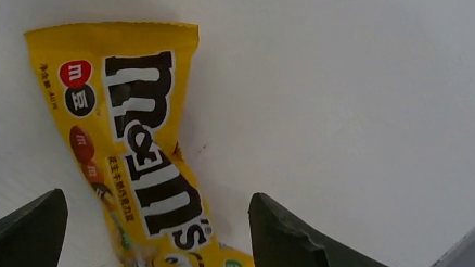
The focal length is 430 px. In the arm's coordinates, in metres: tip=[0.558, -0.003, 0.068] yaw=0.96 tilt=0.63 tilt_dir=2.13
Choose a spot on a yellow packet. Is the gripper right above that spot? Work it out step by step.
Yellow packet: pixel (142, 174)
Spot straight below the gripper: (151, 191)
Offset right in the picture ≈ -0.002 m
Offset up in the picture ≈ 0.007 m
Picture right, in the arm's axes = (cos(yaw), sin(yaw)) = (cos(0.96), sin(0.96)) = (0.574, 0.819)
Picture up, in the arm's axes = (-sin(yaw), cos(yaw)) = (-0.819, 0.574)
Move = offset right × picture right + offset up × picture up = -0.002 × (0.574, 0.819) + 0.007 × (-0.819, 0.574) = (-0.007, 0.002) m
New position = tip + move = (0.558, -0.003) + (-0.007, 0.002) = (0.551, -0.001) m
Length of the move = √((-0.007)² + 0.002²) = 0.007 m
Lined up (within 0.02 m)? 0.007 < 0.02, so yes
